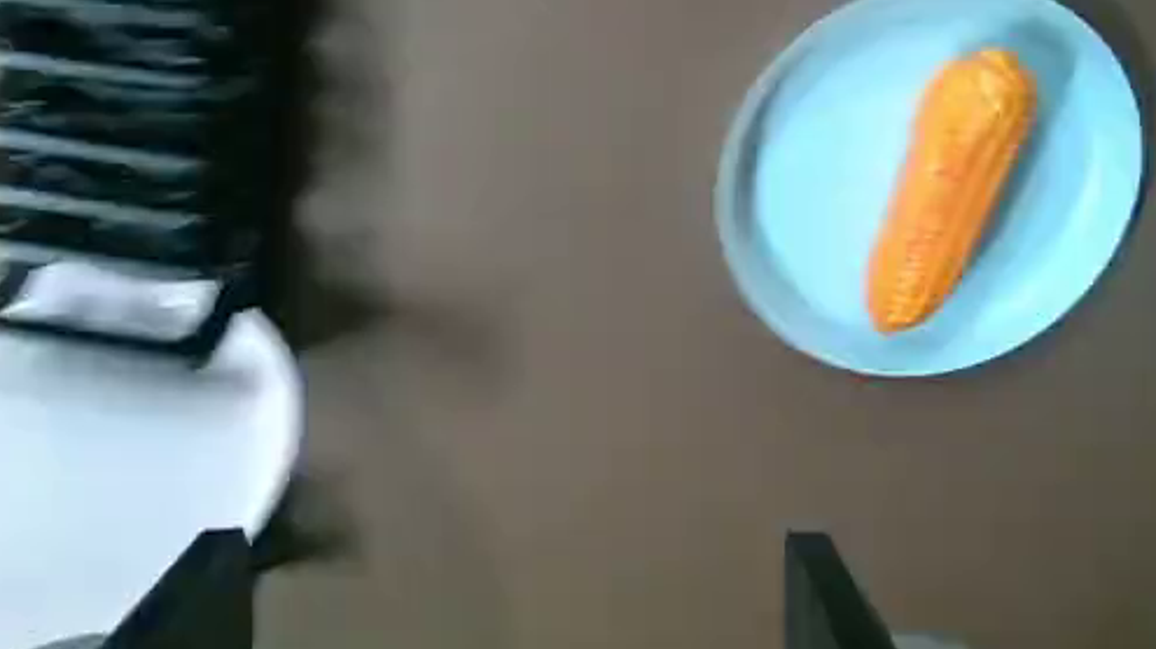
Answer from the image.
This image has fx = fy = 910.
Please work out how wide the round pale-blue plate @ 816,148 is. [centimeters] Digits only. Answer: 18.9
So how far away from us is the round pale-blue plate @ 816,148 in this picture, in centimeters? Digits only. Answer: 41.0
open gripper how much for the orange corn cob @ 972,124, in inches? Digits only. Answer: 1.6
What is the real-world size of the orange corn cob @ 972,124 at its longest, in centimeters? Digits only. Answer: 13.1
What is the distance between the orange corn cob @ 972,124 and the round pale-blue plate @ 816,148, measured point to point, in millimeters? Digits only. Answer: 70
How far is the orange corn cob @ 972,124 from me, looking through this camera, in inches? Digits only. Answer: 14.3
